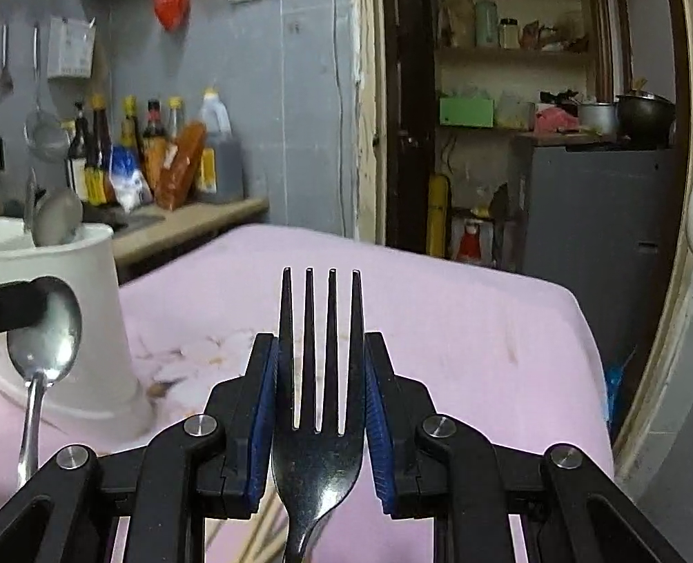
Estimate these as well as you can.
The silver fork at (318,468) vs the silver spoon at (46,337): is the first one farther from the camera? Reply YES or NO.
NO.
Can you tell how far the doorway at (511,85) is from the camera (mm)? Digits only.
1791
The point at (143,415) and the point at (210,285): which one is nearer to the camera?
point at (143,415)
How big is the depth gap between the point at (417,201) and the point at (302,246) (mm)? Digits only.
1048
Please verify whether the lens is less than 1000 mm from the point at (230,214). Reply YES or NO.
YES.
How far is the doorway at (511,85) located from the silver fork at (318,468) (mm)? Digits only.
2116
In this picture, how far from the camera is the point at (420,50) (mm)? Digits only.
1504
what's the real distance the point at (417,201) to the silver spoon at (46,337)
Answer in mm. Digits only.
1557
